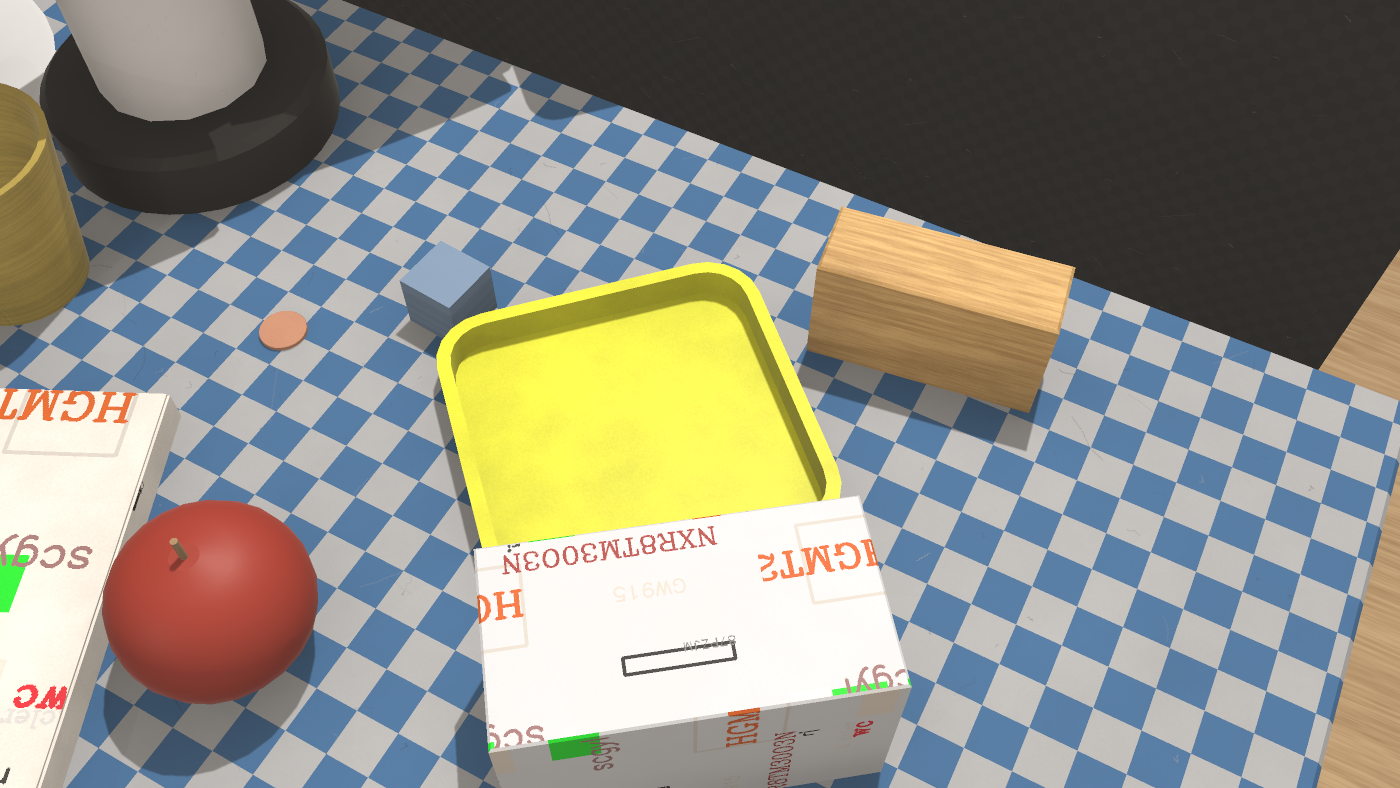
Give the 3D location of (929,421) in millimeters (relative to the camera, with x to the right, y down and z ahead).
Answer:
(93, 11, 527)

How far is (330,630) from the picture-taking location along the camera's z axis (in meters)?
0.471

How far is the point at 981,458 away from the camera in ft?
1.695

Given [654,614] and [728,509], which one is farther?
[728,509]

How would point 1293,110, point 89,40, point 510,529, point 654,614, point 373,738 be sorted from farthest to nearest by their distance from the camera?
1. point 1293,110
2. point 89,40
3. point 510,529
4. point 373,738
5. point 654,614

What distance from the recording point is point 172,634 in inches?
16.12

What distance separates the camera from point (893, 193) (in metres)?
0.938

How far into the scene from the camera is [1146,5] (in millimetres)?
732

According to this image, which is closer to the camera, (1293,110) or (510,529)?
(510,529)

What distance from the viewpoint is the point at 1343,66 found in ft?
2.305

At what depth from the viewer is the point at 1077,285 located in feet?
1.866

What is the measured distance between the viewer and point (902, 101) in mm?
870

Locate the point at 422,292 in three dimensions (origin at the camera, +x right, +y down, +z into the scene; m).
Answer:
(-0.113, -0.041, 0.529)

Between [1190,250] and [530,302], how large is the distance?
1.642 feet

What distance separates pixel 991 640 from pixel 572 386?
193 millimetres

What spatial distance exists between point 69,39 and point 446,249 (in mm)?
223

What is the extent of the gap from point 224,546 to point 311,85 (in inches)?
10.01
